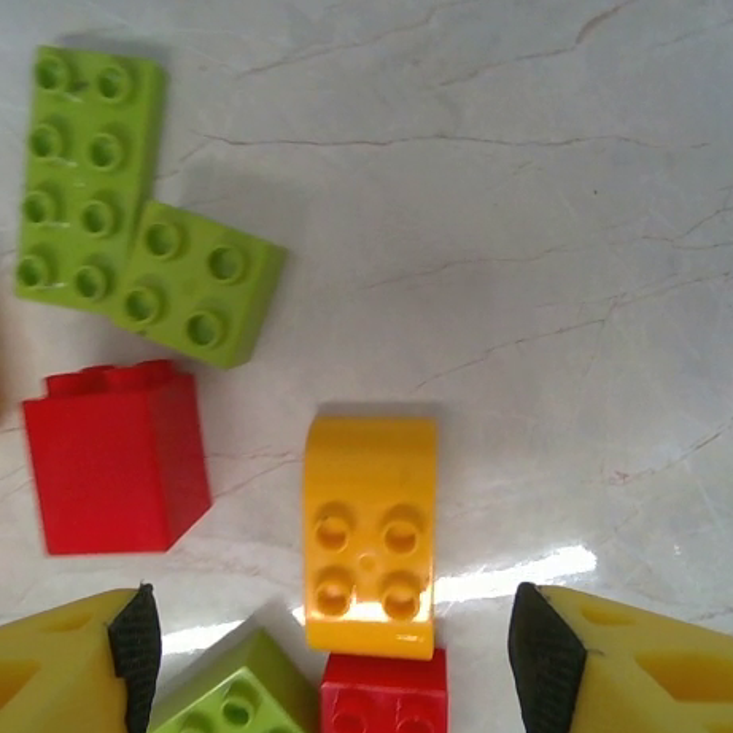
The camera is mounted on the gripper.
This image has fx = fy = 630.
Question: From the camera's view, can you rule out the yellow lego at (371, 535) being to the right of the red block at (116, 452)?
1. yes
2. no
Answer: 2. no

Question: If you were aiming the camera, would you swing it left or right to put the red block at (116, 452) dead centre?
1. right
2. left
Answer: 2. left

Question: Moving your eyes downward from the top of the picture, which do you hit first: the yellow lego at (371, 535) or the red lego at (387, 717)?
1. the red lego
2. the yellow lego
Answer: 2. the yellow lego

